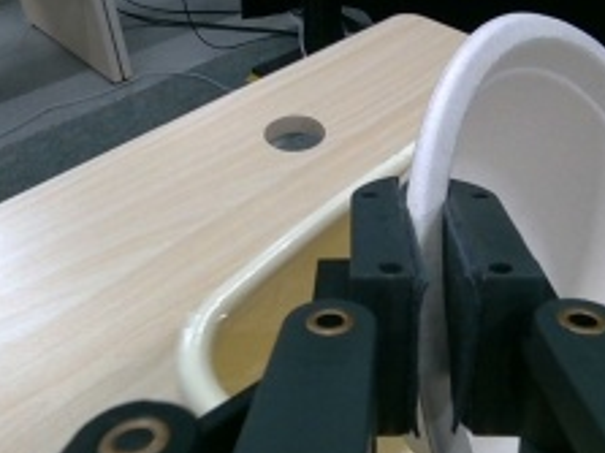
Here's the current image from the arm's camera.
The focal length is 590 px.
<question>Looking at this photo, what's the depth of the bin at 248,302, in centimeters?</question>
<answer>Approximately 18 cm.</answer>
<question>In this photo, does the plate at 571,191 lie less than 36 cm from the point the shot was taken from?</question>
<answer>Yes.</answer>
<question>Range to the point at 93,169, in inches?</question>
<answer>Approximately 18 in.</answer>
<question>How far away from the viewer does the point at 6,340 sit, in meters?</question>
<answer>Approximately 0.36 m.</answer>
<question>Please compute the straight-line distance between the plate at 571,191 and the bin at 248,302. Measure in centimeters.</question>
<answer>Approximately 11 cm.</answer>
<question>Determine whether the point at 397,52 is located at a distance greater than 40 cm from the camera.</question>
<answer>Yes.</answer>
